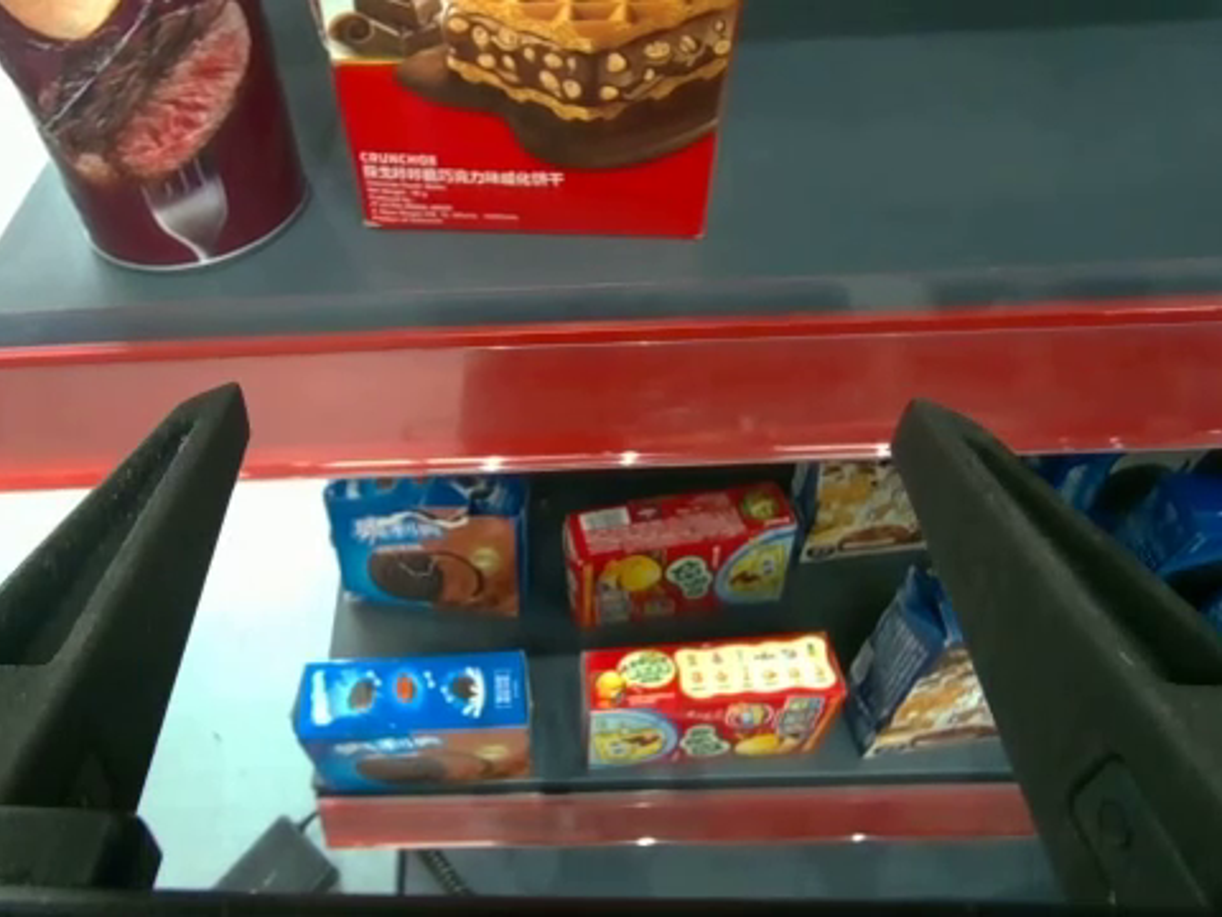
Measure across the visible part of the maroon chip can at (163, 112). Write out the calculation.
Physical size ≈ 6.0 cm
Edge pixels: (47, 141), (279, 84)
Size in the image = √((279 - 47)² + (141 - 84)²) = 239 px
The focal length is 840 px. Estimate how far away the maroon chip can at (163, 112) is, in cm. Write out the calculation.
Distance from the camera = focal length · physical size / size in the image = 840 · 6.0 / 239 = 21.1 cm
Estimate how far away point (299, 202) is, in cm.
24.4
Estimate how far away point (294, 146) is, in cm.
23.8
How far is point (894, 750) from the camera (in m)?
0.54
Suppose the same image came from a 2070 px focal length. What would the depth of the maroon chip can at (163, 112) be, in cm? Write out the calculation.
Distance from the camera = focal length · physical size / size in the image = 2070 · 6.0 / 239 = 52.0 cm
